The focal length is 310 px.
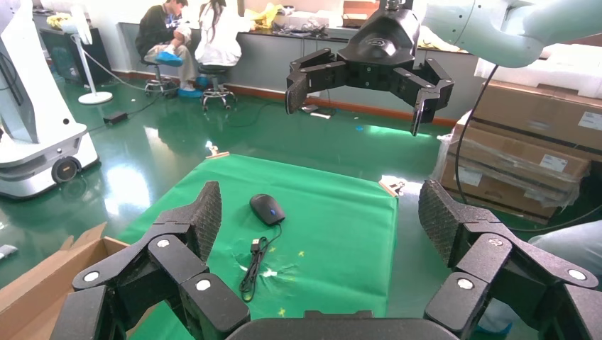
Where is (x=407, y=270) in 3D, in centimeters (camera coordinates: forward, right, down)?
(159.3, 54.5, 50.5)

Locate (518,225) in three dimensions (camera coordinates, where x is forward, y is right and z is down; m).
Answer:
(1.742, 1.233, 0.296)

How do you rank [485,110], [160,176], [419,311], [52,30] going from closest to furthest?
[419,311] → [485,110] → [160,176] → [52,30]

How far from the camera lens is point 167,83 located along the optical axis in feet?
12.590

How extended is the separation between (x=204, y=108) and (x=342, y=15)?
172.9 centimetres

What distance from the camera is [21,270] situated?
149.7 cm

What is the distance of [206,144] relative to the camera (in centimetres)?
265.9

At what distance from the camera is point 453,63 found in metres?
2.451

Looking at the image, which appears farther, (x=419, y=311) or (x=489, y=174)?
(x=489, y=174)

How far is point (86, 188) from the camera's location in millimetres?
2084

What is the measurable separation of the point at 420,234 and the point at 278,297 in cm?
145.5

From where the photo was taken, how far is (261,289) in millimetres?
586

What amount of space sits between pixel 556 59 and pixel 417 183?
3.452 ft

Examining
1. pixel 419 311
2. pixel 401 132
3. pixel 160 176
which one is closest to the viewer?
pixel 419 311

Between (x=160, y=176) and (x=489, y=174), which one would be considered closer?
(x=489, y=174)

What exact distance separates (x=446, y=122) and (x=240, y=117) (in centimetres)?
199.9

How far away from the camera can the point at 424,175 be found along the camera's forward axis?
2331mm

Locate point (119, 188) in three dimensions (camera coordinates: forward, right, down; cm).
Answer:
(210.0, -124.6, 9.9)

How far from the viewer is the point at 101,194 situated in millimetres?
2033

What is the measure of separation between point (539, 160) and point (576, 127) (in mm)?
217

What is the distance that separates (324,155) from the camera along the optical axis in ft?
8.315

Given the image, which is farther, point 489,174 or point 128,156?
point 128,156

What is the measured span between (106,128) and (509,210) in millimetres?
3289
